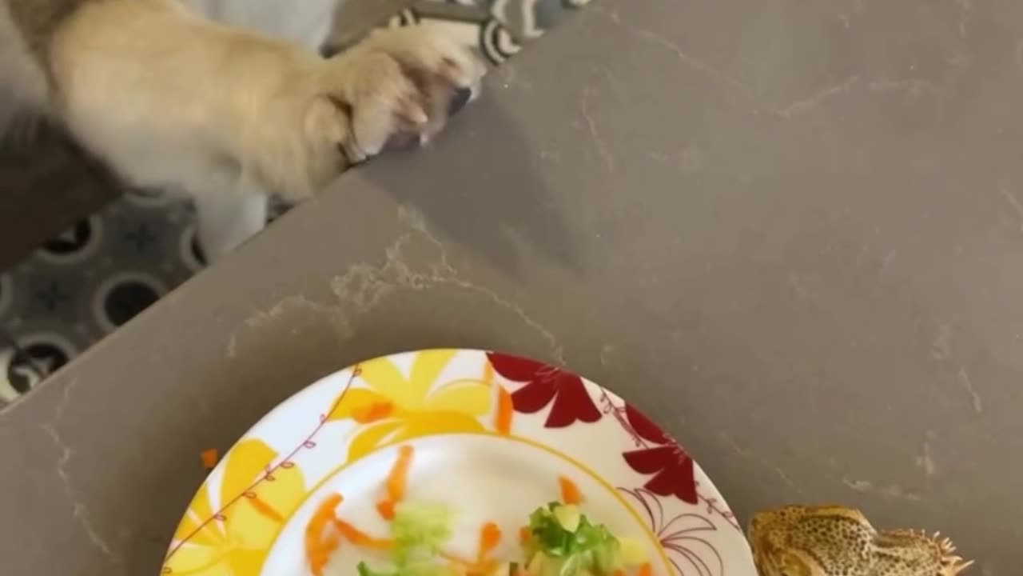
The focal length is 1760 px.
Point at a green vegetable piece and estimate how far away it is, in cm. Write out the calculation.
Pixel: (572, 544)
Edge pixels: (529, 530), (622, 562)
Size in pixels = √((622 − 529)² + (562 − 530)²) = 98 px
True size ≈ 4.3 cm
Distance = focal length × true size ÷ size in pixels = 1760 × 4.3 ÷ 98 = 77.2 cm
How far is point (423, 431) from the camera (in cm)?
79.9
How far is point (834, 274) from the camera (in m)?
0.891
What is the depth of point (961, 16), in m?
1.002
